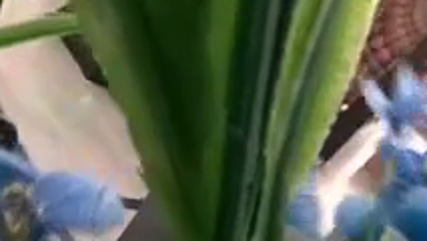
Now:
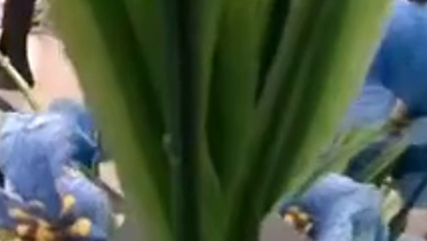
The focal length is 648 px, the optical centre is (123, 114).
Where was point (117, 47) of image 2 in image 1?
moved
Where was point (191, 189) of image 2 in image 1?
moved
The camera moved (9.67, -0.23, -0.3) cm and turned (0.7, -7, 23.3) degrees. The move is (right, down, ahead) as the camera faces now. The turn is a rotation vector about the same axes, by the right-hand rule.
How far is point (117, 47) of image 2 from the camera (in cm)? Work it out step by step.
In image 1: it moved, so can't triangulate
Depth ≈ 7.2 cm
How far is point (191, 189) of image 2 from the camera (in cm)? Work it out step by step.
In image 1: it moved, so can't triangulate
Depth ≈ 7.5 cm
